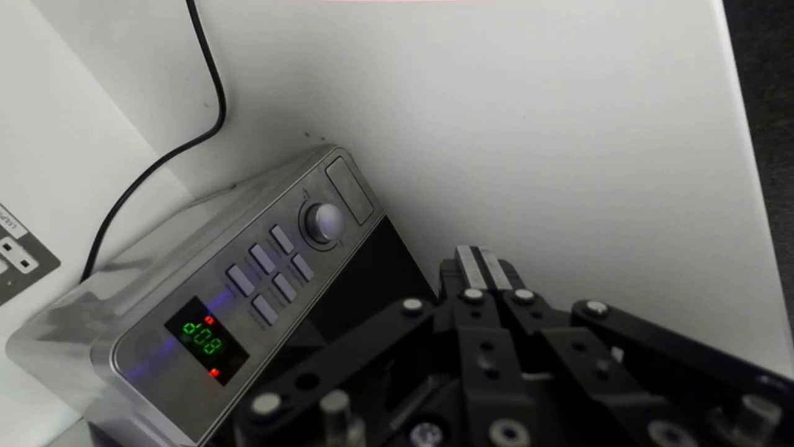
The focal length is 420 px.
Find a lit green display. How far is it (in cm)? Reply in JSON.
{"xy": [209, 339], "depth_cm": 25.7}
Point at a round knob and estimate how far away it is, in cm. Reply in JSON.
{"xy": [324, 222], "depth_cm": 32.6}
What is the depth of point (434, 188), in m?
0.376
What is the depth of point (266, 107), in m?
0.409
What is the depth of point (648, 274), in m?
0.333
